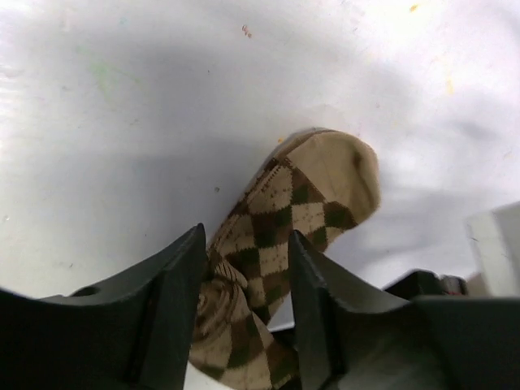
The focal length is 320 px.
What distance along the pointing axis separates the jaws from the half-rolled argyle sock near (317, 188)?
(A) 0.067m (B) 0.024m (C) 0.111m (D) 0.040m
(D) 0.040m

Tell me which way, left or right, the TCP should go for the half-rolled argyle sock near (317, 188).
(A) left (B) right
(B) right

